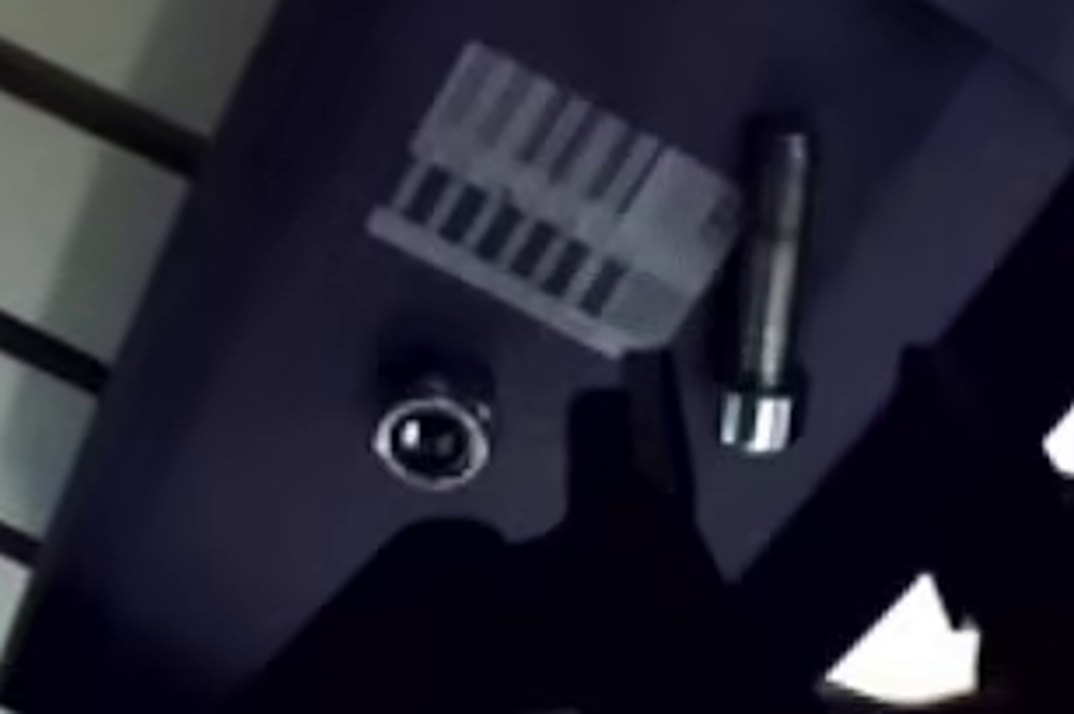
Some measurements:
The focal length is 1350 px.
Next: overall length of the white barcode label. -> 5.0 centimetres
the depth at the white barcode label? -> 20.2 centimetres
